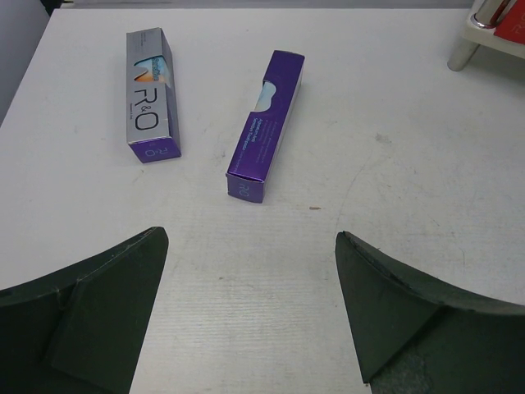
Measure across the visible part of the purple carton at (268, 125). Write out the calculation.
Actual span: about 4.1 cm
Edges: (248, 119), (284, 131)
Span in pixels = sqrt((284 - 248)^2 + (131 - 119)^2) = 38 px
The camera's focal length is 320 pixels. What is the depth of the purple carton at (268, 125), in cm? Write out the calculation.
Distance from the camera = focal length * actual span / span in pixels = 320 * 4.1 / 38 = 34.5 cm
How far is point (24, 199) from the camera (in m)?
0.36
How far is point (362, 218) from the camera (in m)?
0.34
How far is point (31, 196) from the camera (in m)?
0.36
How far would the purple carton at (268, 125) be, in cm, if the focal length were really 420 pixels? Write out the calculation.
Distance from the camera = focal length * actual span / span in pixels = 420 * 4.1 / 38 = 45.3 cm
